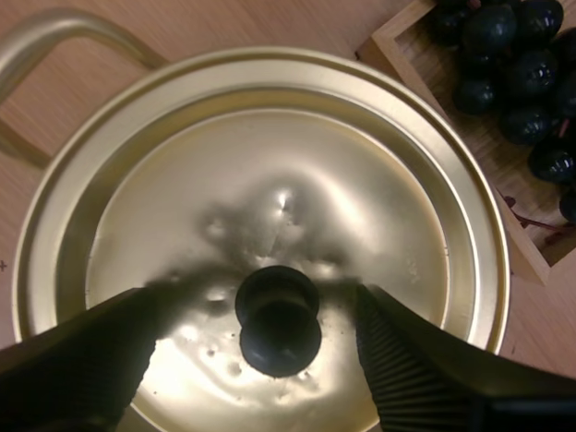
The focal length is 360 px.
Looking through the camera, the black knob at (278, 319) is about 10cm away.
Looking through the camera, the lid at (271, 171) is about 12cm away.
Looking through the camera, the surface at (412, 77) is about 17cm away.
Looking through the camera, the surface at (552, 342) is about 22cm away.
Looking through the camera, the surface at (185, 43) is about 18cm away.
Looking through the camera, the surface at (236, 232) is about 12cm away.
